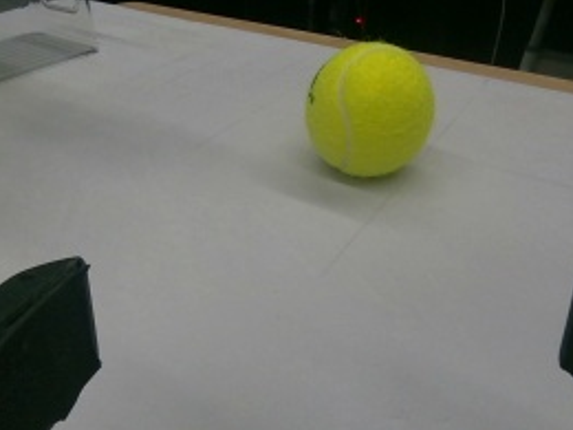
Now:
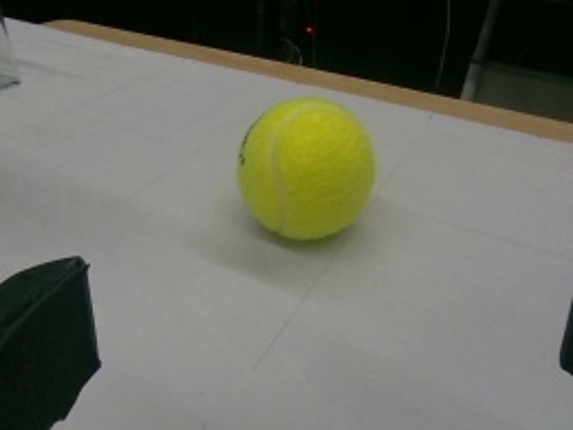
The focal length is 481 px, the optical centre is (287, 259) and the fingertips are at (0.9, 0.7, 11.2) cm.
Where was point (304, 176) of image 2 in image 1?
[370, 109]
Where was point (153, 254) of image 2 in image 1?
[225, 186]
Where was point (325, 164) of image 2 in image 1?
[389, 98]
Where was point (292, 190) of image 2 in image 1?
[358, 123]
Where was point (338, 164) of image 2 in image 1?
[401, 99]
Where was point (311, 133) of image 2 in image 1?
[378, 69]
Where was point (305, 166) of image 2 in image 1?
[371, 100]
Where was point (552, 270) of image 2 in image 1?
out of view
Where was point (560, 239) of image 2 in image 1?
out of view
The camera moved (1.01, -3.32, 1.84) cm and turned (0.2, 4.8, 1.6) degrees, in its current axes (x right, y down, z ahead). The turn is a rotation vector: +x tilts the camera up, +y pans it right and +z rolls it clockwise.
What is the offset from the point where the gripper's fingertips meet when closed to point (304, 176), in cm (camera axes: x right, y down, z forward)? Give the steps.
Match in image 1: (370, 109)
Lens distortion: small
Without the rotation = (370, 109) rotated by (-0.2, -4.8, -1.6) degrees = (325, 111)
Parallax in y = 111 - 176 = -65 px
Pixels from centre = 111 - 259 = -148 px
Depth = (focal length × move down - pixels from centre × move ahead) / parallax = (481 × (-3.32) - (-148) × 1.84) / (-65) = (-1596.92 - (-272.32)) / (-65) = -1324.6 / (-65) = 20.4 cm
Right of the camera = (x - centre x) × depth / focal length = (304 - 287) × 20.4 / 481 = 0.7 cm
Down from the camera = (y - centre y) × depth / focal length = (176 - 259) × 20.4 / 481 = -3.5 cm
From the fingertips = (right, down, depth) - fingertips = (0.7, -3.5, 20.4) - (0.9, 0.7, 11.2) = (-0.2, -4.2, 9.2) cm
Between the fingers? no
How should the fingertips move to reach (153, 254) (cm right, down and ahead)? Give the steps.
Match in image 1: (225, 186)
Lens distortion: small
Without the rotation = (225, 186) rotated by (-0.2, -4.8, -1.6) degrees = (182, 189)
Parallax in y = 189 - 254 = -65 px
Pixels from centre = 189 - 259 = -70 px
Depth = (focal length × move down - pixels from centre × move ahead) / parallax = (481 × (-3.32) - (-70) × 1.84) / (-65) = (-1596.92 - (-128.8)) / (-65) = -1468.12 / (-65) = 22.6 cm
Right of the camera = (x - centre x) × depth / focal length = (153 - 287) × 22.6 / 481 = -6.3 cm
Down from the camera = (y - centre y) × depth / focal length = (254 - 259) × 22.6 / 481 = -0.2 cm
From the fingertips = (right, down, depth) - fingertips = (-6.3, -0.2, 22.6) - (0.9, 0.7, 11.2) = (-7.2, -0.9, 11.4) cm
Between the fingers? no
